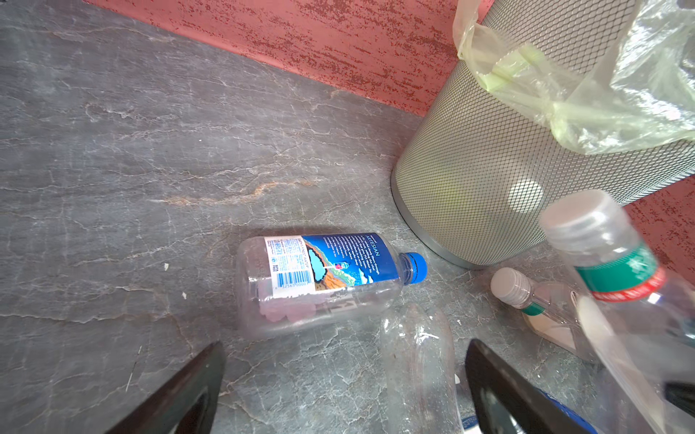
[request] Does moving the bin at (489, 169) to the image centre require decreasing its x-coordinate? Return JSON.
[reply] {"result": "yes"}
[request] If I add a logo on one half, which half makes it overlap the part of the bin at (489, 169), right or left? Return JSON.
[reply] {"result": "right"}
